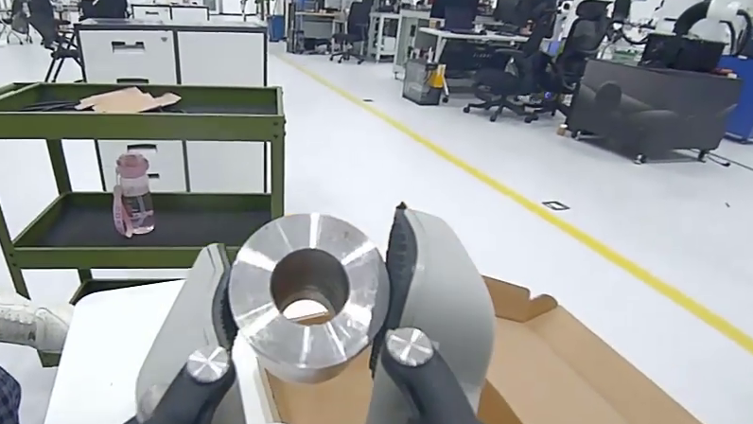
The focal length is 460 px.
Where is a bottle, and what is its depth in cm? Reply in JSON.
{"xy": [131, 194], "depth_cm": 118.6}
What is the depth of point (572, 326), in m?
0.623
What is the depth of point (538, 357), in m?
0.556
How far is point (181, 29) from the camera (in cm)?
169.3
